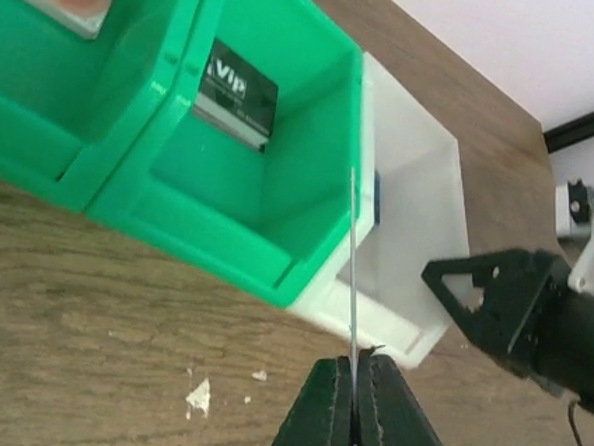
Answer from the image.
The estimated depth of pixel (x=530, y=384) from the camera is 559 mm.
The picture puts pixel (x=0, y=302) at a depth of 253 mm.
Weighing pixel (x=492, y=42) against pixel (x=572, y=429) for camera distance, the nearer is pixel (x=572, y=429).
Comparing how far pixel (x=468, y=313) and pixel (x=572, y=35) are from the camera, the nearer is pixel (x=468, y=313).
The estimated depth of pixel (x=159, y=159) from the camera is 325 mm.
